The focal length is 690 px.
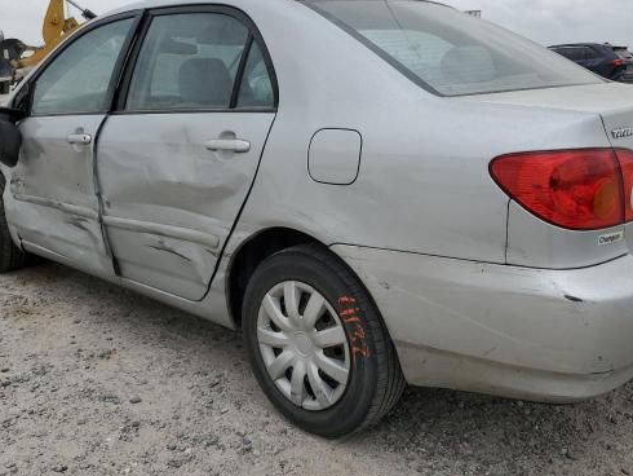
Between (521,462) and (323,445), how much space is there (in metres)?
0.67

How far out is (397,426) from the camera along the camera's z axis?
2476 millimetres

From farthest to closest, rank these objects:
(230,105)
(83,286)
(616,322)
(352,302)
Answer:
(83,286)
(230,105)
(352,302)
(616,322)

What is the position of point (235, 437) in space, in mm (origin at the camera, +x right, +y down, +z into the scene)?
(-285, 707, 2437)

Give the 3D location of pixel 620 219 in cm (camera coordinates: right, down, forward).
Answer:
(81, -5, 179)

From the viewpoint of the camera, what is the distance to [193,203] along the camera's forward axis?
8.51 feet

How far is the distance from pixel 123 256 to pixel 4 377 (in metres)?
0.69

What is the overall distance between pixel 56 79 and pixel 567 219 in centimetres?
276

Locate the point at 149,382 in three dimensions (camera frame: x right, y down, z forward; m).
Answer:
(-0.69, 0.60, 2.87)

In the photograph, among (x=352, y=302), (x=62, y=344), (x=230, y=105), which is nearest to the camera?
(x=352, y=302)

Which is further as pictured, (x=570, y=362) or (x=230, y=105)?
(x=230, y=105)

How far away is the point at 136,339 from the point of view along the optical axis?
10.8 ft

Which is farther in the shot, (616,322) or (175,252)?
(175,252)

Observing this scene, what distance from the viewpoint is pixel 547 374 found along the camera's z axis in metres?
1.82

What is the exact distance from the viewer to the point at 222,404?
2.67 metres

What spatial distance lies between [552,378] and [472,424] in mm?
720

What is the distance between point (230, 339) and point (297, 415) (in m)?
0.95

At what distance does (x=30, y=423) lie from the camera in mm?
2564

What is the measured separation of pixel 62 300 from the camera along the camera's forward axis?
383 centimetres

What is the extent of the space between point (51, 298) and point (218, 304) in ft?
5.42

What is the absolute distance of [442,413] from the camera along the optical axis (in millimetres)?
2555

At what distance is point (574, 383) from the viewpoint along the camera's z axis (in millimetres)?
1815
